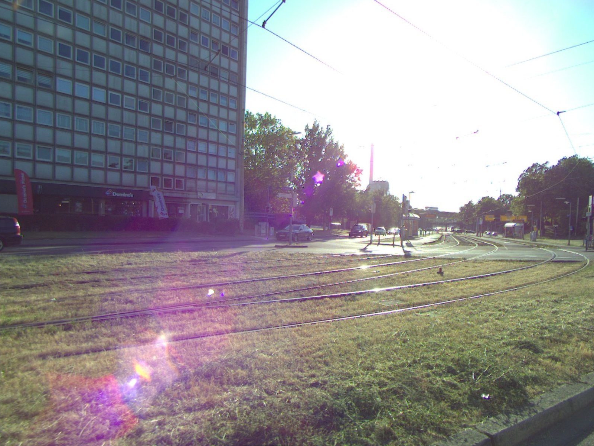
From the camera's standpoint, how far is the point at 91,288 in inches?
263

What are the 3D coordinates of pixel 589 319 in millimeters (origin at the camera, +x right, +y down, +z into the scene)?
(4372, 1381, 5722)

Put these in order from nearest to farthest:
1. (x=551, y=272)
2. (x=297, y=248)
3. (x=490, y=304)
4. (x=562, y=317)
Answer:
(x=562, y=317), (x=490, y=304), (x=551, y=272), (x=297, y=248)

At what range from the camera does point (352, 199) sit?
5836cm

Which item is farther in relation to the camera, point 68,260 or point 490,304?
point 68,260

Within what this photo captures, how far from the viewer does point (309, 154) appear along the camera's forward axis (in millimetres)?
54822

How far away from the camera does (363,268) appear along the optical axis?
11.4 meters

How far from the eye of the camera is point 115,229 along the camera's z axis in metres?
26.4

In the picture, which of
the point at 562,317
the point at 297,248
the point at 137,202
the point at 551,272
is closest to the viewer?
the point at 562,317

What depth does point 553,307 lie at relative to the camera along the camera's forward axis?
6.63 metres

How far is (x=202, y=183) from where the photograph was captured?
42339 mm

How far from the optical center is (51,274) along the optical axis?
7.76m

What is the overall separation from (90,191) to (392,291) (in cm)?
3273

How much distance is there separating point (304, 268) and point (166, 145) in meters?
32.7

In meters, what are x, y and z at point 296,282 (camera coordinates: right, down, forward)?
(-0.03, 1.32, 8.49)

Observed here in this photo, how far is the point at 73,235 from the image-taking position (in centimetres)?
2166

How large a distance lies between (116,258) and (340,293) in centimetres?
744

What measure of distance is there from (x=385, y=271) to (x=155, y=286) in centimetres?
651

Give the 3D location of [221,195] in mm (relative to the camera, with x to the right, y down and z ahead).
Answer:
(-9346, -3224, 44365)

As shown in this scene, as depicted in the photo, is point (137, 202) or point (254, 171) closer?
point (137, 202)

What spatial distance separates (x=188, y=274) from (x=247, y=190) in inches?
1951

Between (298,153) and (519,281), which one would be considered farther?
(298,153)

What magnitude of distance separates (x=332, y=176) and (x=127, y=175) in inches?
1336
